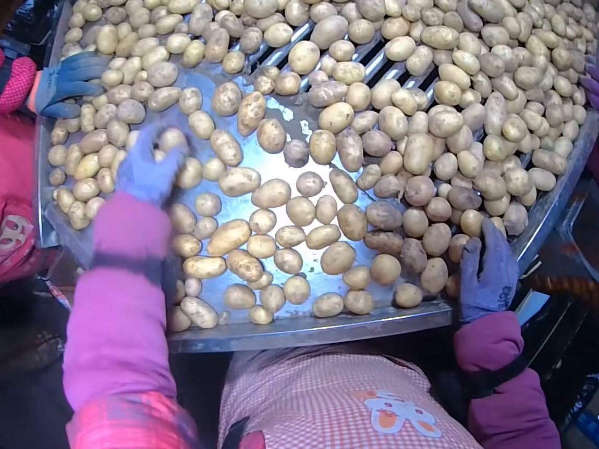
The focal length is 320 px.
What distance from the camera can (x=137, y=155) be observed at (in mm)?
343

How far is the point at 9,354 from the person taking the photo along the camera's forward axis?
1278 millimetres

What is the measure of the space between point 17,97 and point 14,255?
36.9 centimetres

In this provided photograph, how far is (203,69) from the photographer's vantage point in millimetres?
450

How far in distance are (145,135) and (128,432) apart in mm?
328

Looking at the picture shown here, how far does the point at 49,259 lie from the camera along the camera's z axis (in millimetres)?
537

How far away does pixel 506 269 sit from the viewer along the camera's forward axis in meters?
0.350

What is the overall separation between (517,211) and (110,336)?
54.0cm

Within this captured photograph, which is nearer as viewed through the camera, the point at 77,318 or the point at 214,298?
the point at 77,318

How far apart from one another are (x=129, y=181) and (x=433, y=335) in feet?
2.436

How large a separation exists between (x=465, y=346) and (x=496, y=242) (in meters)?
0.135

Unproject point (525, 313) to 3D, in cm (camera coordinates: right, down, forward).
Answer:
(71.0, 24.0, 78.3)

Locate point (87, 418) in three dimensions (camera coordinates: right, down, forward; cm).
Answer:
(-16.4, 14.9, 17.5)

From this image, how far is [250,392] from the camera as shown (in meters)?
0.423

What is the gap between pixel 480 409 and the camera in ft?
0.966

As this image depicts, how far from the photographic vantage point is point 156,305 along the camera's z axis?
301mm

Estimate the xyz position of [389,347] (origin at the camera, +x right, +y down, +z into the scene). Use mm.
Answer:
(208, 267, 660)

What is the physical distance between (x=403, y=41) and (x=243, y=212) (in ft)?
1.177

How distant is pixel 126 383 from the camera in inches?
8.72
